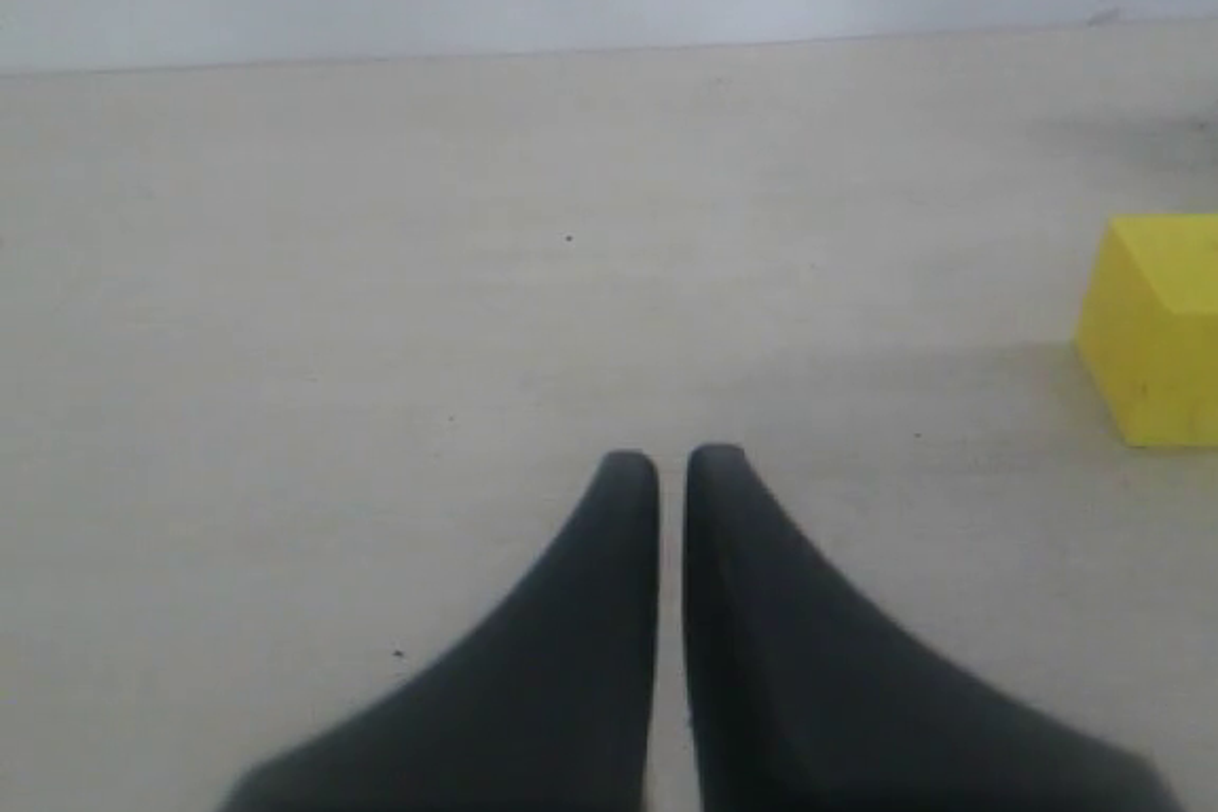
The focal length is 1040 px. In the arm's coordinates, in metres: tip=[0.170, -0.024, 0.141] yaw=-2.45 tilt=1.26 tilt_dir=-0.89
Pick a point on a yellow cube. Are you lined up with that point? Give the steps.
Yellow cube: at (1216, 335)
Going straight down, the gripper lands: below the image
Offset right in the image ~ 0.180 m
Offset up in the image ~ 0.186 m
Image right, in the arm's axes = (cos(yaw), sin(yaw)) = (cos(-2.45), sin(-2.45)) = (-0.770, -0.638)
Image up, in the arm's axes = (-sin(yaw), cos(yaw)) = (0.638, -0.770)
Move = offset right * image right + offset up * image up = 0.180 * (-0.770, -0.638) + 0.186 * (0.638, -0.770) = (-0.020, -0.258) m
Goal = tip + move = (0.170, -0.024) + (-0.020, -0.258) = (0.150, -0.282) m
Length of the move = sqrt((-0.020)**2 + (-0.258)**2) = 0.259 m
Lined up (within 0.02 m)? 0.259 >= 0.02, so no
